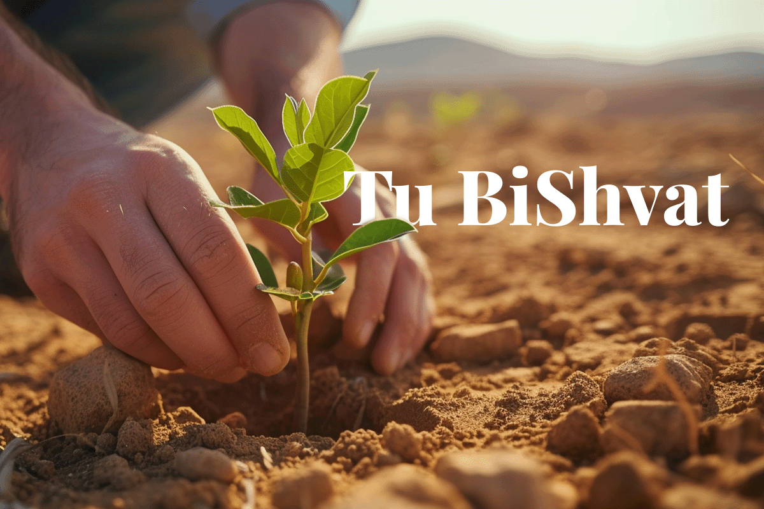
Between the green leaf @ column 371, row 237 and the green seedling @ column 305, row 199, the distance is 1.3 inches.
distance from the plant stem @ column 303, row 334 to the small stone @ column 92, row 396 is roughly 4.0 inches
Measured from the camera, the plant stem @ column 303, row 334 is 12.7 inches away.
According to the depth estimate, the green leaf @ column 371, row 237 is 12.1 inches from the camera.
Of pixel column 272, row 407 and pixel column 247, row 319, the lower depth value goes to pixel column 247, row 319.
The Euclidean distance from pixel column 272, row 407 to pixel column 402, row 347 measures 3.2 inches.
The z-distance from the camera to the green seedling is 11.6 inches.
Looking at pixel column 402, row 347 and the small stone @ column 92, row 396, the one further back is pixel column 402, row 347.
